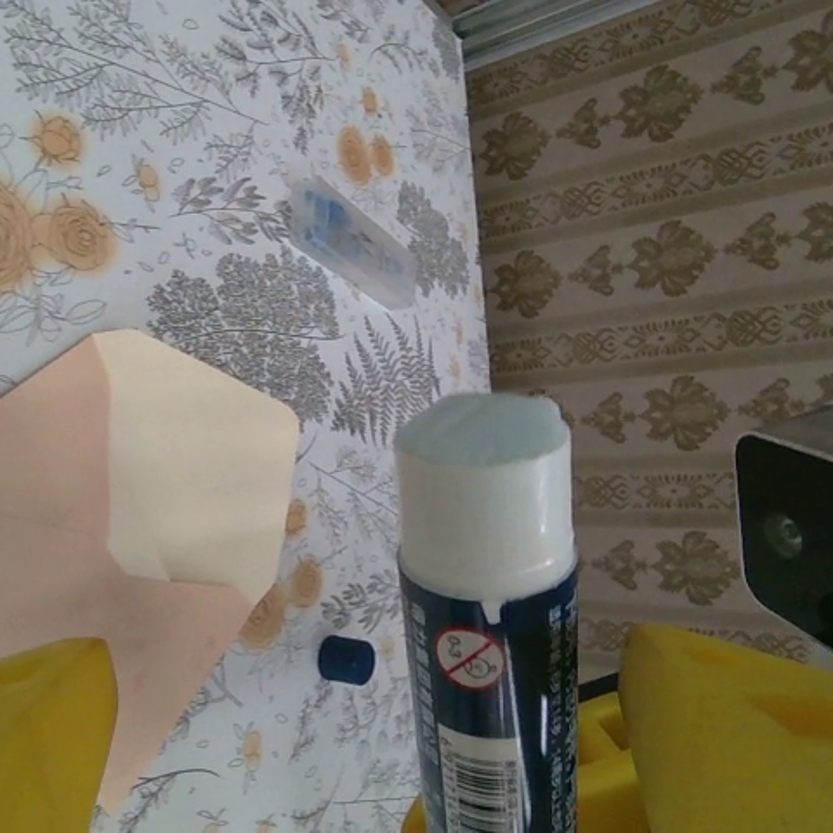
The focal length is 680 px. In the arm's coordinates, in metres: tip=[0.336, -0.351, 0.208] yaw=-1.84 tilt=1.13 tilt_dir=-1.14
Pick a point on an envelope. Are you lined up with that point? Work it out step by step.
Envelope: pixel (14, 538)
Going straight down, the gripper lands at: (362, 665)
Gap right in the image ~ 0.058 m (as if seen from straight overhead; perspective puts the point's pixel left of the landing spot)
Gap up in the image ~ 0.018 m
Image right, in the arm's axes = (cos(yaw), sin(yaw)) = (cos(-1.84), sin(-1.84)) = (-0.266, -0.964)
Image up, in the arm's axes = (-sin(yaw), cos(yaw)) = (0.964, -0.266)
Move = gap right * image right + gap up * image up = 0.058 * (-0.266, -0.964) + 0.018 * (0.964, -0.266) = (0.002, -0.061) m
New position = tip + move = (0.336, -0.351) + (0.002, -0.061) = (0.338, -0.412) m
Length of the move = sqrt(0.002**2 + (-0.061)**2) = 0.061 m
Lined up (within 0.02 m)? 0.061 >= 0.02, so no
